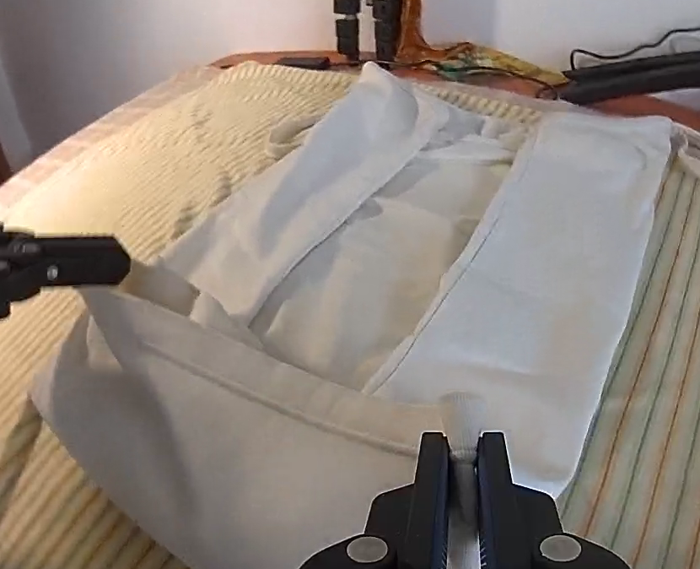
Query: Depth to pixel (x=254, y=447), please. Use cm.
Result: It's roughly 15.6 cm from the lens.
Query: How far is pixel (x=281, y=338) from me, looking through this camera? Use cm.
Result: 21.7 cm or so.
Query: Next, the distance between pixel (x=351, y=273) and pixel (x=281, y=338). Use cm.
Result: Somewhere around 4.6 cm.
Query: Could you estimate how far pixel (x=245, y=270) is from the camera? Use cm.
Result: Roughly 25.0 cm.
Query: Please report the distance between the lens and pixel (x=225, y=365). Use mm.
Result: Close to 176 mm.
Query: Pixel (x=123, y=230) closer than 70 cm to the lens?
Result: yes
